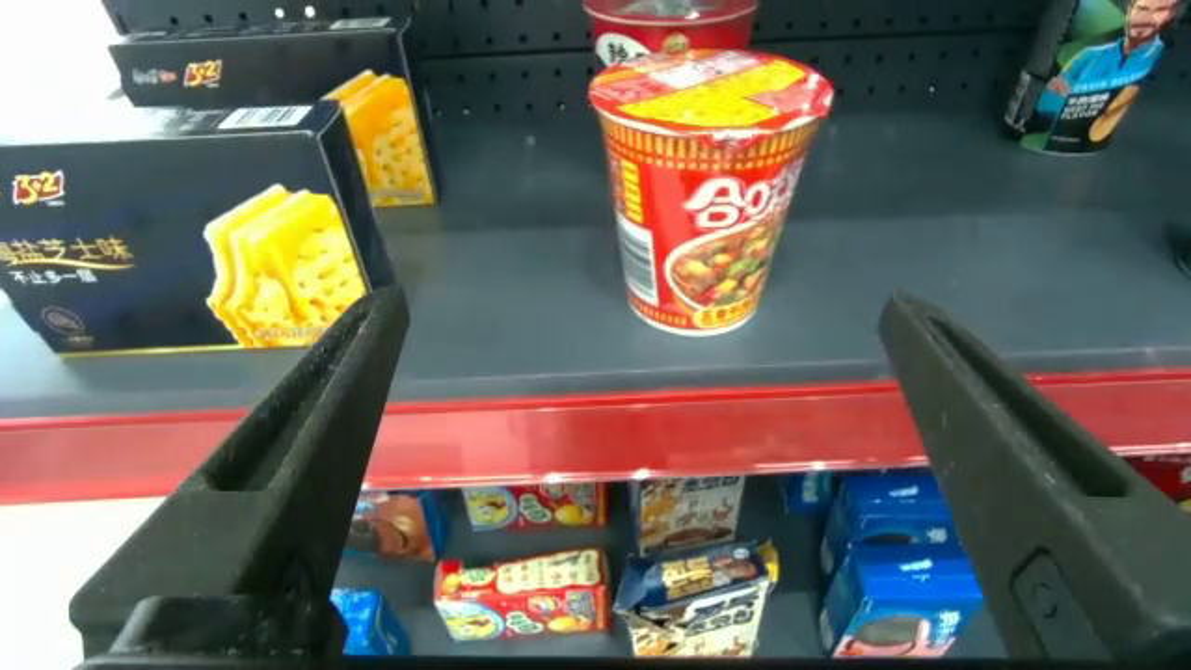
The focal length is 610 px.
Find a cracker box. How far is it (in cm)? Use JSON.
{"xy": [531, 596], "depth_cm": 53.9}
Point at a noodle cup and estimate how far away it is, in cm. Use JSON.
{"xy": [713, 114], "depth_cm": 21.6}
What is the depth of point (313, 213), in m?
0.242
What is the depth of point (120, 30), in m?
0.447
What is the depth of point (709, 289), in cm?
26.2
